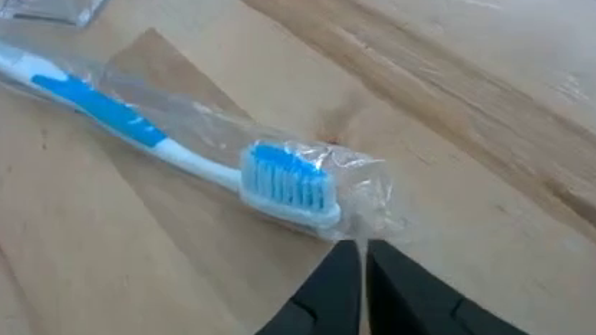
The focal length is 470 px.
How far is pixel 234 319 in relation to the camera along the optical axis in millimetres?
126

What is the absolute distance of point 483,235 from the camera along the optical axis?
0.118 metres

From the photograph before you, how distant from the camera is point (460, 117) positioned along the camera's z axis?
0.134 meters

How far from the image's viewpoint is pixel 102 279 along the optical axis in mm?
143

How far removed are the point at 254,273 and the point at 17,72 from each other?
0.128m

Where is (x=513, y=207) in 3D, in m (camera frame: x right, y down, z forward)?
(0.056, 0.010, 0.119)

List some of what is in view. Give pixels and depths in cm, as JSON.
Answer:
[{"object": "wrapped toothbrush", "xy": [155, 145], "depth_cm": 15.4}]

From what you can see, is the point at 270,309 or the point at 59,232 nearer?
the point at 270,309

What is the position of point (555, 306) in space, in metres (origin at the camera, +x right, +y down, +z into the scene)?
(0.061, 0.033, 0.106)

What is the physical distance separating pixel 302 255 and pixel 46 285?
8.2cm

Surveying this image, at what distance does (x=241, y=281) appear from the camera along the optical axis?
0.428 ft

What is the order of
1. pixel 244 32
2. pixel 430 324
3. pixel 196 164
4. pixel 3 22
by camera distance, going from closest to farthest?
pixel 430 324 < pixel 196 164 < pixel 244 32 < pixel 3 22

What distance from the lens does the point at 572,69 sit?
131 millimetres

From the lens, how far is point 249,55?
6.55 inches

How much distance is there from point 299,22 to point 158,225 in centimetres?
8.4

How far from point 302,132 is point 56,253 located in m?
0.087

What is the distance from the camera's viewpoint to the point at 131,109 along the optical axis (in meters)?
0.169
